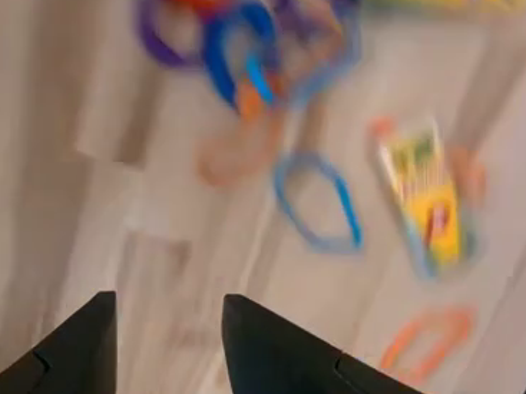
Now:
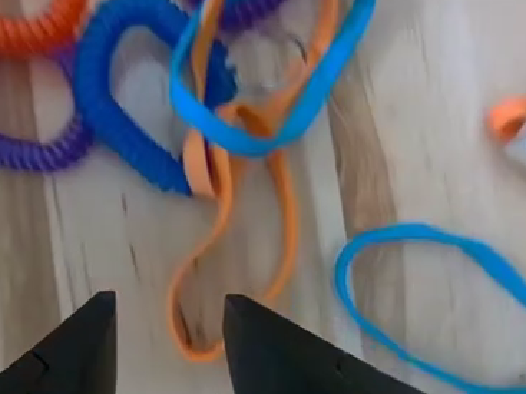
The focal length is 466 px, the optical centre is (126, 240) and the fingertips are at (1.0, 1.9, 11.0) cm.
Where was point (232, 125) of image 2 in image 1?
[267, 87]
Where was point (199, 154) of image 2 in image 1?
[248, 95]
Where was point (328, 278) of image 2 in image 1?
[274, 174]
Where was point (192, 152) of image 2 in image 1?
[244, 90]
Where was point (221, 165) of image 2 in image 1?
[255, 103]
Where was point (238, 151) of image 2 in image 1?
[264, 100]
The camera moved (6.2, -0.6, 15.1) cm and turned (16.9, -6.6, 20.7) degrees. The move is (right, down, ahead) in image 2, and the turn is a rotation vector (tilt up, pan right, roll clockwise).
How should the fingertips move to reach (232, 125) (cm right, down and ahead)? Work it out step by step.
In image 1: (267, 87)
Lens distortion: small
With the camera's turn undone = (267, 87) rotated by (-16.9, 6.6, -20.7) degrees = (277, 177)
Shift in y = 177 - 125 = 52 px
Pixels from centre = 177 - 240 = -63 px
Depth = (focal length · move down - pixels from centre · move ahead) / shift = (466 · (-0.6) - (-63) · 15.1) / 52 = (-279.6 - (-951.3)) / 52 = 671.7 / 52 = 12.9 cm
Right of the camera = (x - centre x) · depth / focal length = (232 - 126) · 12.9 / 466 = 2.9 cm
Down from the camera = (y - centre y) · depth / focal length = (125 - 240) · 12.9 / 466 = -3.2 cm
From the fingertips = (right, down, depth) - fingertips = (2.9, -3.2, 12.9) - (1.0, 1.9, 11.0) = (1.9, -5.1, 1.9) cm
Between the fingers? no
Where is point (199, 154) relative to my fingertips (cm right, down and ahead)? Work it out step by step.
In image 1: (248, 95)
Lens distortion: small
With the camera's turn undone = (248, 95) rotated by (-16.9, 6.6, -20.7) degrees = (263, 190)
Shift in x = 263 - 199 = 64 px
Pixels from centre = 263 - 126 = 137 px
Depth = (focal length · move right - pixels from centre · move ahead) / shift = (466 · 6.2 - 137 · 15.1) / 64 = (2889.2 - 2068.7) / 64 = 820.5 / 64 = 12.8 cm
Right of the camera = (x - centre x) · depth / focal length = (199 - 126) · 12.8 / 466 = 2.0 cm
Down from the camera = (y - centre y) · depth / focal length = (154 - 240) · 12.8 / 466 = -2.4 cm
From the fingertips = (right, down, depth) - fingertips = (2.0, -2.4, 12.8) - (1.0, 1.9, 11.0) = (1.0, -4.3, 1.8) cm
Between the fingers? no
